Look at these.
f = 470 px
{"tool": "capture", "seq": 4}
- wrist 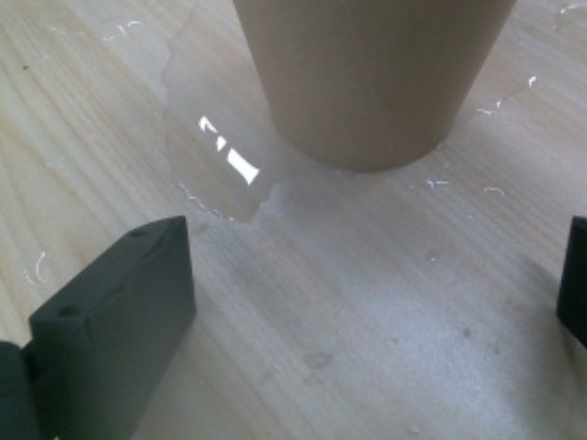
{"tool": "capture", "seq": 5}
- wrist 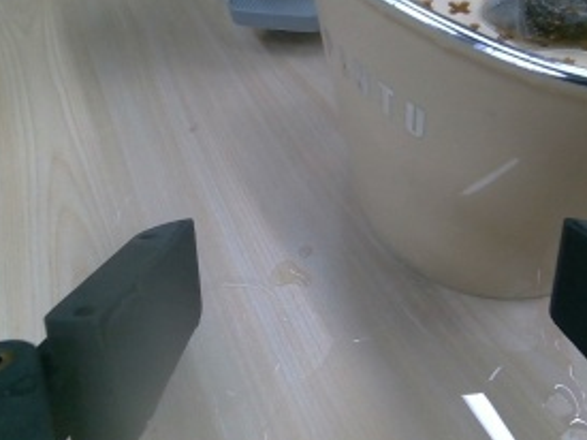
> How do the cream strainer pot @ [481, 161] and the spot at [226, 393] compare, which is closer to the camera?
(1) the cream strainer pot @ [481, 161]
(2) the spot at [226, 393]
1
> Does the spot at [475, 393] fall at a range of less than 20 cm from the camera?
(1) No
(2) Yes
2
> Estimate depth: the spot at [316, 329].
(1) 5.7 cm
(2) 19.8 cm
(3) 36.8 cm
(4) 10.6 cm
2
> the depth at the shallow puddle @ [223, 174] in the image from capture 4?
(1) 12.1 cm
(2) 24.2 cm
1
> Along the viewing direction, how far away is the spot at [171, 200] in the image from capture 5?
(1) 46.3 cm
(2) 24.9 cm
2
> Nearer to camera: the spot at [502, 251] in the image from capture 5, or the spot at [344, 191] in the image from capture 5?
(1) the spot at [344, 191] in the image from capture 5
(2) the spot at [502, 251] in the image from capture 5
2
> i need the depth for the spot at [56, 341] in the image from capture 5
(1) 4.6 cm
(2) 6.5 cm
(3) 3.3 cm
2
